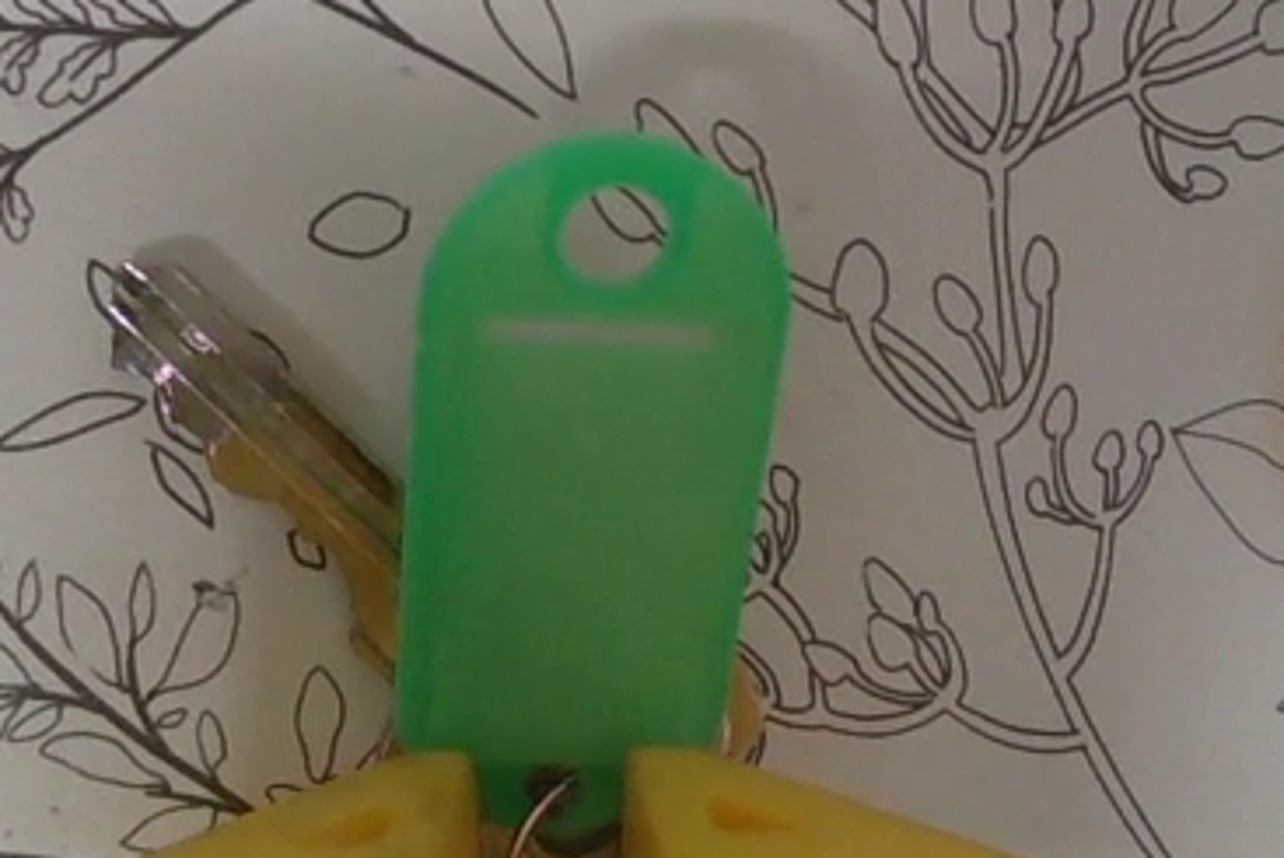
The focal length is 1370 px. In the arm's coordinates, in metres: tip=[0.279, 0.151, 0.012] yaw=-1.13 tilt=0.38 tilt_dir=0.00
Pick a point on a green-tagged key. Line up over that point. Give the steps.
Green-tagged key: at (586, 453)
Going straight down, the gripper lands at: (548, 814)
Gap right in the picture ≈ 0.001 m
Gap up in the picture ≈ 0.027 m
Picture right, in the arm's axes = (cos(yaw), sin(yaw)) = (cos(-1.13), sin(-1.13)) = (0.427, -0.904)
Picture up, in the arm's axes = (-sin(yaw), cos(yaw)) = (0.904, 0.427)
Move = gap right × picture right + gap up × picture up = 0.001 × (0.427, -0.904) + 0.027 × (0.904, 0.427) = (0.025, 0.011) m
Goal = tip + move = (0.279, 0.151) + (0.025, 0.011) = (0.304, 0.162) m
Length of the move = √(0.025² + 0.011²) = 0.027 m
Lined up before the move (within 0.02 m)? 0.027 ≥ 0.02, so no
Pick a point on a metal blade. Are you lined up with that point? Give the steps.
Metal blade: at (236, 393)
Going straight down, the gripper lands at: (548, 814)
Gap right in the picture ≈ -0.020 m
Gap up in the picture ≈ 0.030 m
Picture right, in the arm's axes = (cos(yaw), sin(yaw)) = (cos(-1.13), sin(-1.13)) = (0.427, -0.904)
Picture up, in the arm's axes = (-sin(yaw), cos(yaw)) = (0.904, 0.427)
Move = gap right × picture right + gap up × picture up = -0.020 × (0.427, -0.904) + 0.030 × (0.904, 0.427) = (0.019, 0.031) m
Goal = tip + move = (0.279, 0.151) + (0.019, 0.031) = (0.298, 0.182) m
Length of the move = √(0.019² + 0.031²) = 0.036 m
Lined up (within 0.02 m)? 0.036 ≥ 0.02, so no
